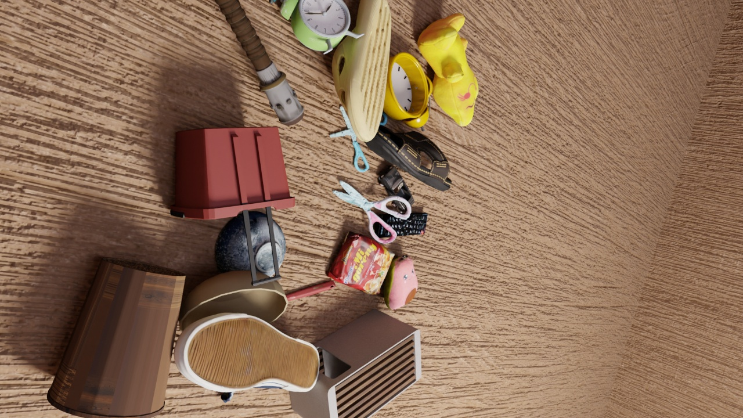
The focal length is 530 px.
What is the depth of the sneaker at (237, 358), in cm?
78.7
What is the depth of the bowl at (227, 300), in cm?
76.6
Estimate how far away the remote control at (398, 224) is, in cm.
105.9
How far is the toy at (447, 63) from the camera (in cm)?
100.6
